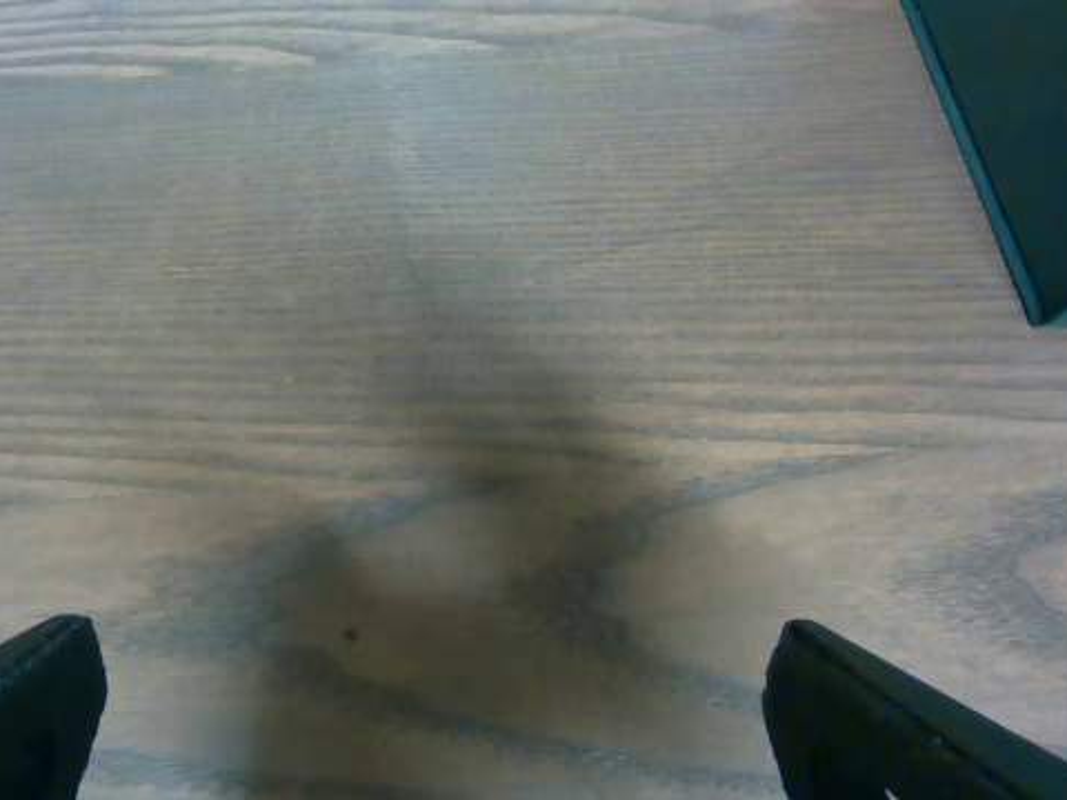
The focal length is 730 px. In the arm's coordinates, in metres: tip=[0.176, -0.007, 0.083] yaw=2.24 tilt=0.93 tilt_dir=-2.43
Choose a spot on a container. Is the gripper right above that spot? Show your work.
Container: pixel (1045, 134)
Where the gripper would land: (444, 708)
Error right in the picture ≈ 0.180 m
Error up in the picture ≈ 0.153 m
Picture right, in the arm's axes = (cos(yaw), sin(yaw)) = (cos(2.24), sin(2.24)) = (-0.620, 0.784)
Picture up, in the arm's axes = (-sin(yaw), cos(yaw)) = (-0.784, -0.620)
Move = error right · picture right + error up · picture up = 0.180 · (-0.620, 0.784) + 0.153 · (-0.784, -0.620) = (-0.232, 0.046) m
Goal = tip + move = (0.176, -0.007) + (-0.232, 0.046) = (-0.056, 0.039) m
Distance to move = √((-0.232)² + 0.046²) = 0.237 m
Lined up (within 0.02 m)? 0.237 ≥ 0.02, so no
